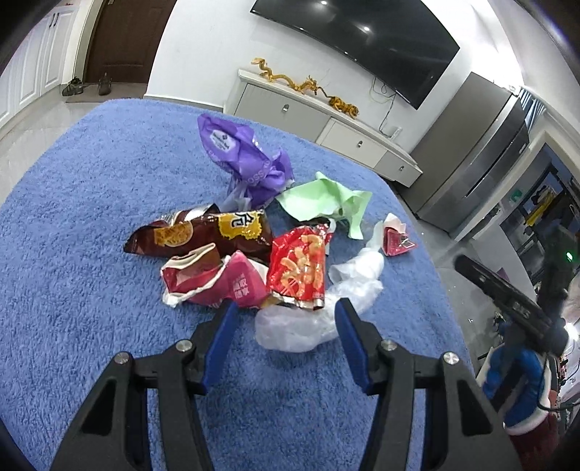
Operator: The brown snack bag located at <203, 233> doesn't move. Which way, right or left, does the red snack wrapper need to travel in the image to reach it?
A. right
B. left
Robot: B
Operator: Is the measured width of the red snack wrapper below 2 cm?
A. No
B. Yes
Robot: A
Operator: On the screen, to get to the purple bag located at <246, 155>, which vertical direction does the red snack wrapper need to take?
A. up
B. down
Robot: A
